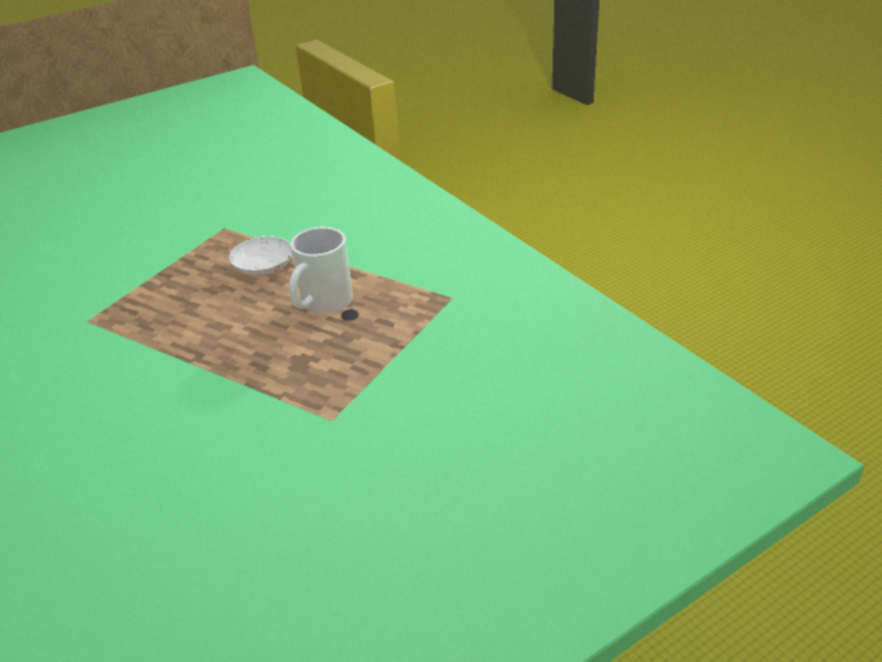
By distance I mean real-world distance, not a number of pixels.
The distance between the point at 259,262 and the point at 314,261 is 7 inches.
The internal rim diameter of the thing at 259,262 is 3 inches.
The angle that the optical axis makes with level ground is 37°.
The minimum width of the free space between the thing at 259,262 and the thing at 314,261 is 2 inches.
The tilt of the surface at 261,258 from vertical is 89°.
